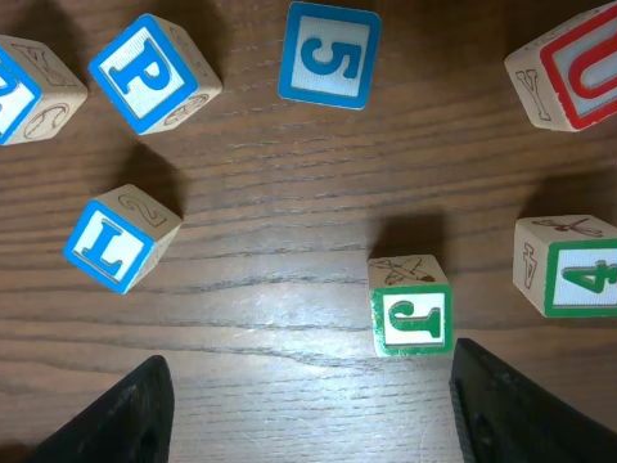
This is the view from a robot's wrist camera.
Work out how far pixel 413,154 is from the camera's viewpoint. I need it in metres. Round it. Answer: 0.17m
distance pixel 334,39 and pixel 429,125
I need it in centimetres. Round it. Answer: 6cm
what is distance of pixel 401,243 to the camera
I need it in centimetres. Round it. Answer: 18cm
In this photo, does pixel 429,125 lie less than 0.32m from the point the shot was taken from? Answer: yes
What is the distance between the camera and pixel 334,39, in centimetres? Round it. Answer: 13cm
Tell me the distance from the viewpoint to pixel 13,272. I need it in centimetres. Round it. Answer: 20cm
